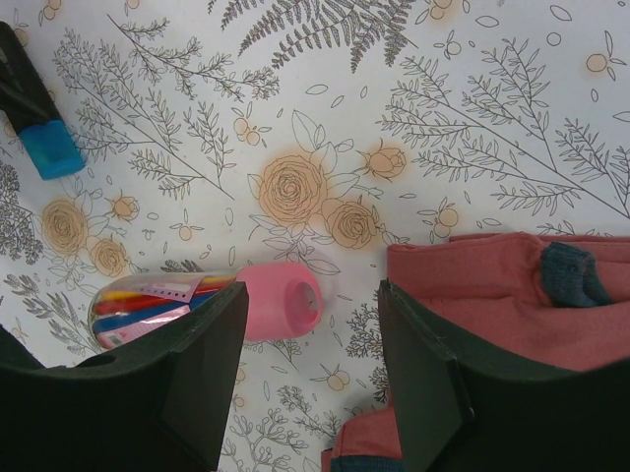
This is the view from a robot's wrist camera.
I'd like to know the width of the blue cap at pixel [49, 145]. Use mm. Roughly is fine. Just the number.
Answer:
28
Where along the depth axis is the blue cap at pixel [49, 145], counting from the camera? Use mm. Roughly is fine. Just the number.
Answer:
247
